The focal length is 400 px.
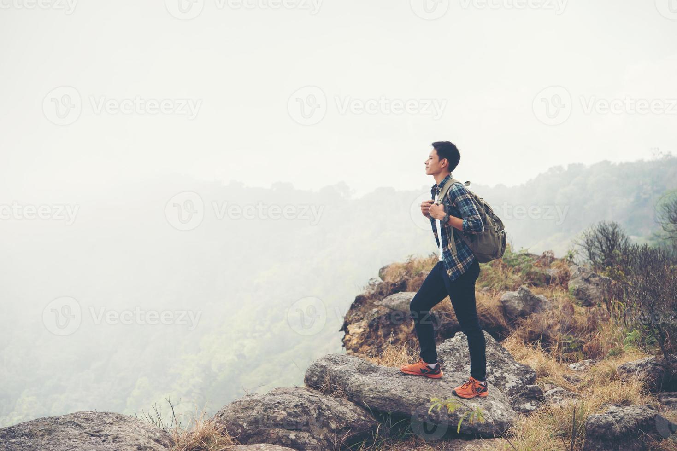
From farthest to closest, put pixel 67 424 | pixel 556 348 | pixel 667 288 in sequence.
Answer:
pixel 556 348
pixel 667 288
pixel 67 424

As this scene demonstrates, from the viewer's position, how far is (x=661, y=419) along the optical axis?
3.05 m

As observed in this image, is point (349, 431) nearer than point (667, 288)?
Yes

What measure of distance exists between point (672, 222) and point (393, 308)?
10.7 metres

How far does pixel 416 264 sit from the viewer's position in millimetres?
8852

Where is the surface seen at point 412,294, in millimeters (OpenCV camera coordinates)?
(1302, 1217, 7078)

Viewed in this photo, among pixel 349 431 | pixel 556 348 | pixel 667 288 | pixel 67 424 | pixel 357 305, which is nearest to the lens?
pixel 67 424

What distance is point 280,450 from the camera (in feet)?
9.59

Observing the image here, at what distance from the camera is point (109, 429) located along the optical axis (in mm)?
2855

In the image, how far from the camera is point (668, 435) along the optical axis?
296 cm

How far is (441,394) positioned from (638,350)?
3.11 m

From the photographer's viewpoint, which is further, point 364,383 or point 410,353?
point 410,353

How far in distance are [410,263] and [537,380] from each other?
166 inches

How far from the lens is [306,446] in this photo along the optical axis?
3.22 m

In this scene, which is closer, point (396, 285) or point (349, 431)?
point (349, 431)

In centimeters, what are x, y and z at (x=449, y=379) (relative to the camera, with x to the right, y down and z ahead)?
(111, 156, 406)

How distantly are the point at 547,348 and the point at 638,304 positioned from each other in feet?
4.72

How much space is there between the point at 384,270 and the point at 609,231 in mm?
6156

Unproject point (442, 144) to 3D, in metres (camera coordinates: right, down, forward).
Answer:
(0.93, -0.73, 3.62)

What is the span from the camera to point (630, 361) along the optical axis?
453cm

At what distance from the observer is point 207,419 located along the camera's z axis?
3443 mm

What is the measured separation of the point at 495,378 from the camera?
470 cm

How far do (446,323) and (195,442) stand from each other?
455 cm
